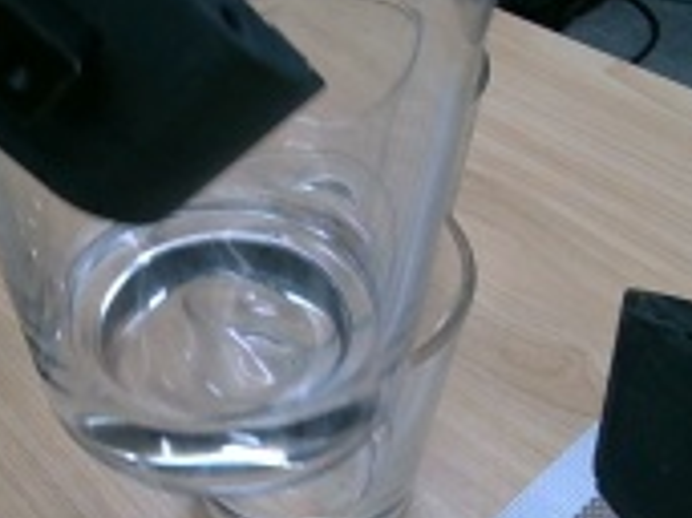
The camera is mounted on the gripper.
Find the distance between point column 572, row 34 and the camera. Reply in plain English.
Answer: It's about 165.7 centimeters away.
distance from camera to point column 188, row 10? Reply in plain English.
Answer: Around 6.8 centimeters.
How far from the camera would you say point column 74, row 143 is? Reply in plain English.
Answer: About 7.5 centimeters from the camera.
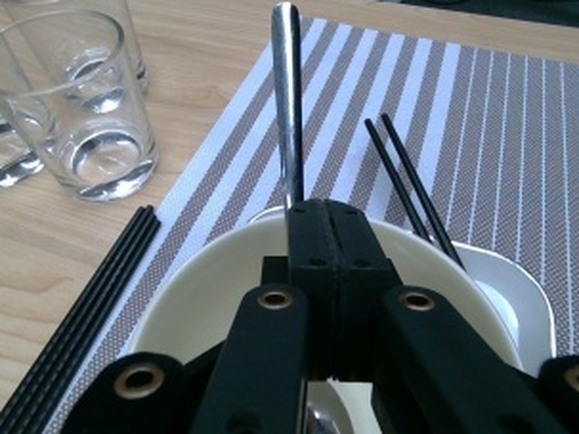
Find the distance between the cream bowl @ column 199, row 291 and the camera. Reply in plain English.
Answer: It's about 14.9 centimeters away.
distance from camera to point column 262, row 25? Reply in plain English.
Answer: Around 36.4 centimeters.
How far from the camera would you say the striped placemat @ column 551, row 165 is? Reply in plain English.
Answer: About 25.9 centimeters from the camera.
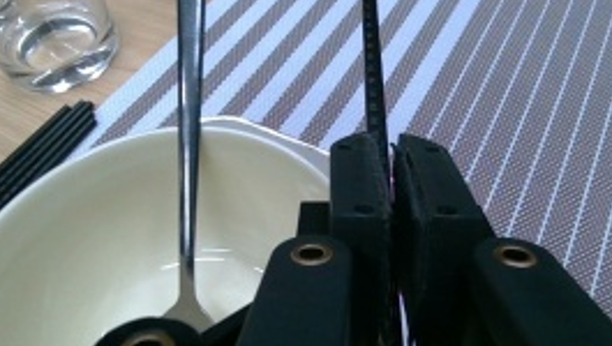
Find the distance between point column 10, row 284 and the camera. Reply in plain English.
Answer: It's about 16.9 centimeters away.
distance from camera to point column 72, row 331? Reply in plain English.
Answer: Around 18.7 centimeters.
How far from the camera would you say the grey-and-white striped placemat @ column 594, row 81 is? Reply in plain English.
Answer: About 25.7 centimeters from the camera.
